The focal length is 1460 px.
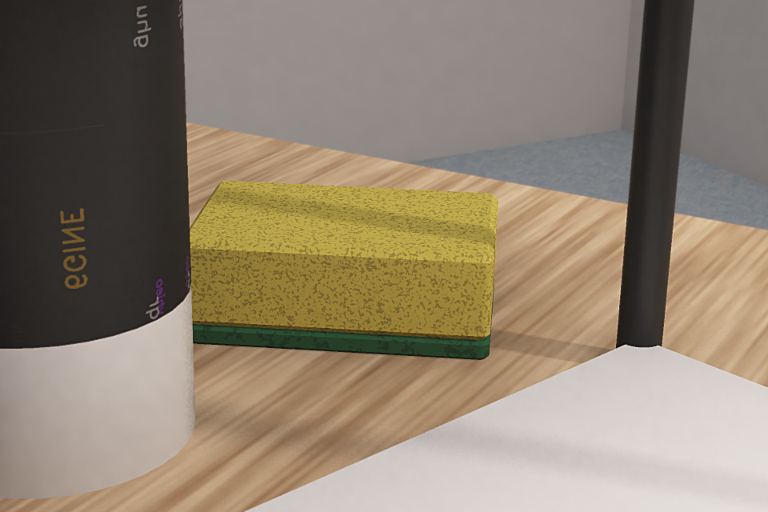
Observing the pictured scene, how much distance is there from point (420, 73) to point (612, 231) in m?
3.05

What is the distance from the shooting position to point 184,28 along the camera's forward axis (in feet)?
10.53

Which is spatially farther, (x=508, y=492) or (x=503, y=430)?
(x=503, y=430)

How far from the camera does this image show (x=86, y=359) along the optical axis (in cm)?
34.4

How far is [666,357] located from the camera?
41.7cm

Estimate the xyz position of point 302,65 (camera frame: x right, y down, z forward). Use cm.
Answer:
(-18.9, -44.4, 338.7)

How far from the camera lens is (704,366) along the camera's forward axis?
1.349ft

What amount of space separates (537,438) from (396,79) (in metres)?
3.19

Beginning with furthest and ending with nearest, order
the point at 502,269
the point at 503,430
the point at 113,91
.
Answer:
1. the point at 502,269
2. the point at 503,430
3. the point at 113,91

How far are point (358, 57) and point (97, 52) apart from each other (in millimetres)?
3163

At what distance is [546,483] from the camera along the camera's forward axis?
348 mm

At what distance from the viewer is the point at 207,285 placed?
431mm

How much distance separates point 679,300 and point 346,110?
303.5cm

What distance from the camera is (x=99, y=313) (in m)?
0.34

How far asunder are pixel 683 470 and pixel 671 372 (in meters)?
0.06

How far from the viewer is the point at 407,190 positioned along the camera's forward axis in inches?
18.67

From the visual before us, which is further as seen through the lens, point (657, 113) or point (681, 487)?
point (657, 113)

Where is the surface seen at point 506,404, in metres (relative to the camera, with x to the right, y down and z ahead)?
(0.032, 0.039, 0.387)

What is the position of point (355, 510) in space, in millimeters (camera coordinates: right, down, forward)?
(-7, 58, 335)

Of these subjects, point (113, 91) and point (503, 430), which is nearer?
point (113, 91)

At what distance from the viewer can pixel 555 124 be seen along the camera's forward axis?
3823 millimetres

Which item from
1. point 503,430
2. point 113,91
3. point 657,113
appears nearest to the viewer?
point 113,91

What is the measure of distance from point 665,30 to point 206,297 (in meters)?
0.15
